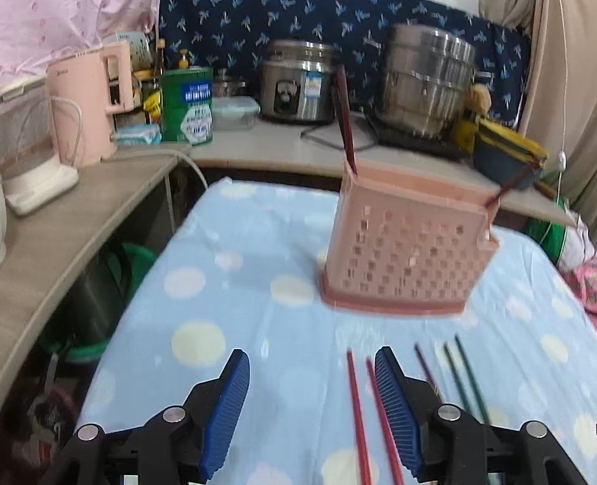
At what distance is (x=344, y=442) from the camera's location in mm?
207

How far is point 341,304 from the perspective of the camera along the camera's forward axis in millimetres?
326

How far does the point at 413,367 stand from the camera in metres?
0.269

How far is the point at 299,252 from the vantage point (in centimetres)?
39.9

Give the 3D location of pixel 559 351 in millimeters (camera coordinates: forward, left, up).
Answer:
(289, -358, -139)

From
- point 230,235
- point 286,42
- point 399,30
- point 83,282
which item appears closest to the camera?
point 230,235

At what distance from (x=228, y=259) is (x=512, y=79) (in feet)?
3.937

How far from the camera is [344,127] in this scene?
0.270 m

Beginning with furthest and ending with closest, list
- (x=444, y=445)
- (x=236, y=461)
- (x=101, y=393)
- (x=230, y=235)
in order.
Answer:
(x=230, y=235), (x=101, y=393), (x=236, y=461), (x=444, y=445)

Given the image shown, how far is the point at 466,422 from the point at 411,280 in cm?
25.1

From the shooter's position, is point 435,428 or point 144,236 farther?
point 144,236

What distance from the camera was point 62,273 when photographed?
26.5 centimetres

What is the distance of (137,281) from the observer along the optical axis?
0.626 meters

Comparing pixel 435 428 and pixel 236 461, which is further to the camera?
pixel 236 461

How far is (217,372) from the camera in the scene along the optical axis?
0.247 metres

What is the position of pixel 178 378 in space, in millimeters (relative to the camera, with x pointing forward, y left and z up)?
(237, 106, -117)

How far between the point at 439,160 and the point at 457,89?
0.216 metres

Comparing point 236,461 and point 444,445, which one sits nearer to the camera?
point 444,445

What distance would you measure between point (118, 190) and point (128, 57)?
0.287 metres

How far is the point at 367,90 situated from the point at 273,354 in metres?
1.099

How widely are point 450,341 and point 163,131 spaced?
0.693 meters

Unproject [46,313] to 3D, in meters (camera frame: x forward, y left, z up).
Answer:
(0.230, 0.257, -0.063)

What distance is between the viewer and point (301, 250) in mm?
401
